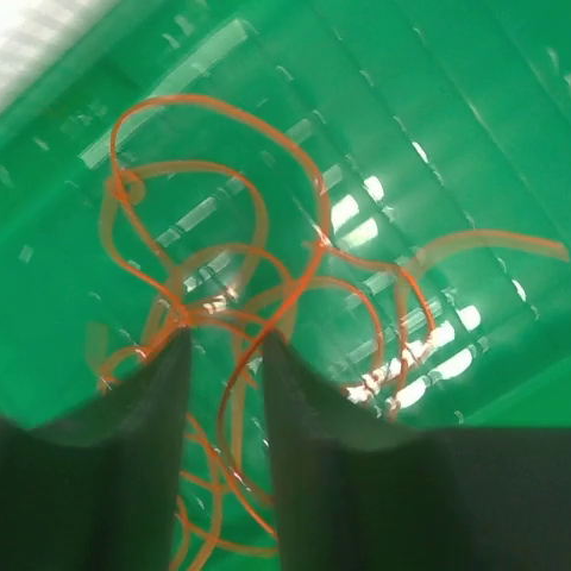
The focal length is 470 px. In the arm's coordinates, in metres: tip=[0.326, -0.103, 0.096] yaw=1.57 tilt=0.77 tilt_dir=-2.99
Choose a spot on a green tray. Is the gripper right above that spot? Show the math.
Green tray: at (446, 115)
Spot straight below the gripper: (249, 307)
Offset right in the picture: about 0.089 m
Offset up in the picture: about 0.087 m
Picture right, in the arm's axes = (cos(yaw), sin(yaw)) = (cos(1.57), sin(1.57)) = (0.001, 1.000)
Picture up, in the arm's axes = (-sin(yaw), cos(yaw)) = (-1.000, 0.001)
Move = offset right * picture right + offset up * picture up = 0.089 * (0.001, 1.000) + 0.087 * (-1.000, 0.001) = (-0.087, 0.089) m
New position = tip + move = (0.326, -0.103) + (-0.087, 0.089) = (0.239, -0.014) m
Length of the move = sqrt((-0.087)^2 + 0.089^2) = 0.124 m
Lined up (within 0.02 m)? 0.124 >= 0.02, so no
